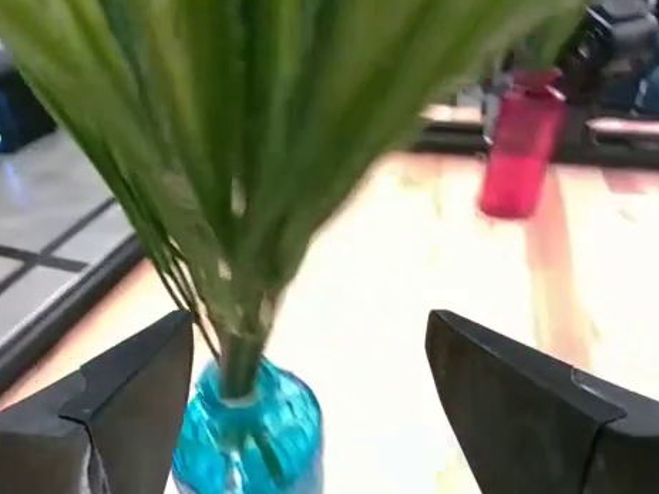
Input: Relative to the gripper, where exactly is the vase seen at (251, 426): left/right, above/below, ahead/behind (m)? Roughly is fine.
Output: left by 0.02 m, down by 0.05 m and forward by 0.02 m
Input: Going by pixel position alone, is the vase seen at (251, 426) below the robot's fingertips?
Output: yes
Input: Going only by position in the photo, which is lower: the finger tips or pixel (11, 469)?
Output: pixel (11, 469)
